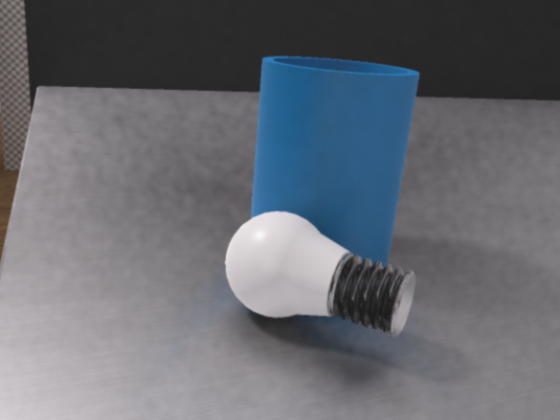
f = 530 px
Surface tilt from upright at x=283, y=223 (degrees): 74
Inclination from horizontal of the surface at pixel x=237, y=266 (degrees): 79
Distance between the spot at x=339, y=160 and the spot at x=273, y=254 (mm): 56
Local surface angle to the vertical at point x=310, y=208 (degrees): 0
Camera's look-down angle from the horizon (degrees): 20
